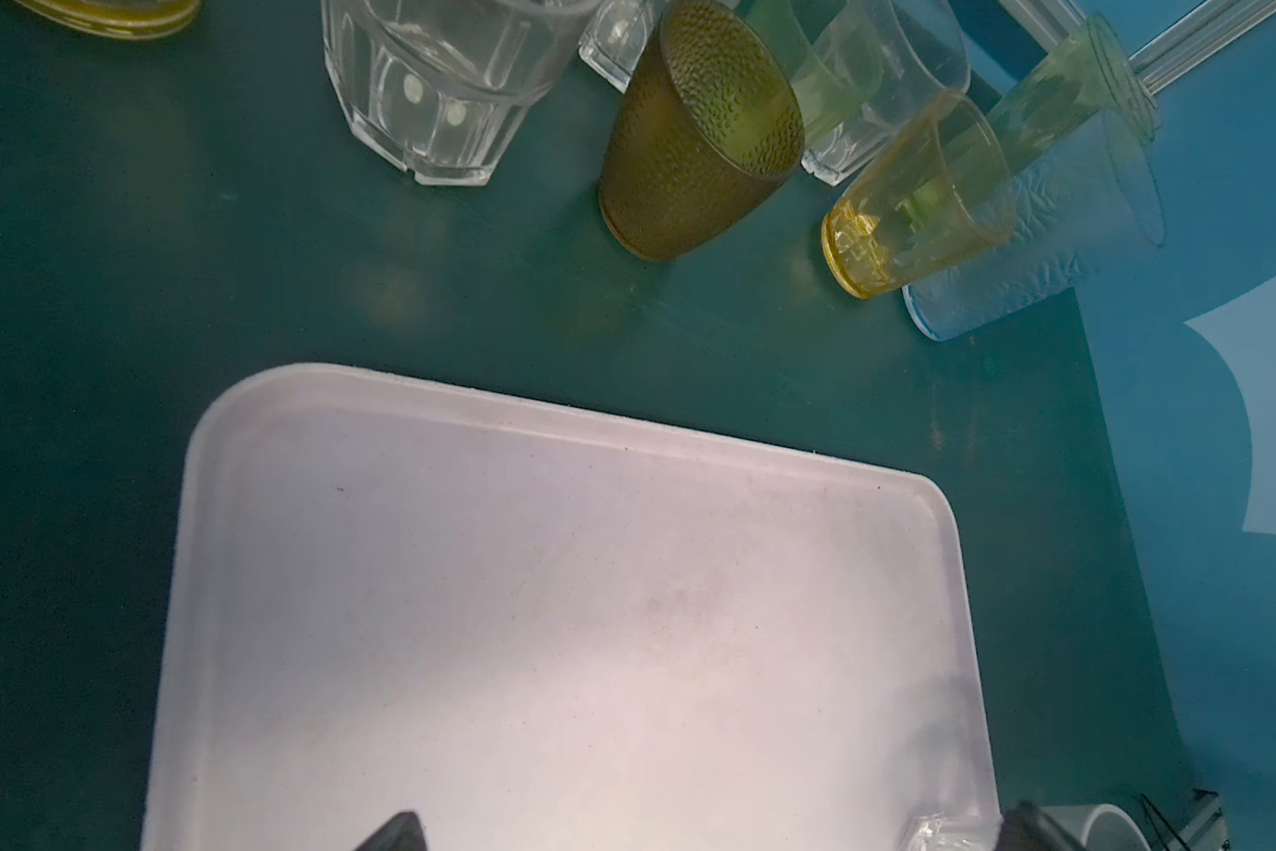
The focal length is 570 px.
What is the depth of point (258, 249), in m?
0.19
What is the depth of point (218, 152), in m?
0.18
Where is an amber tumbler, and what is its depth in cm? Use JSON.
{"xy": [708, 141], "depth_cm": 20.9}
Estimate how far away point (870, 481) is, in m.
0.35
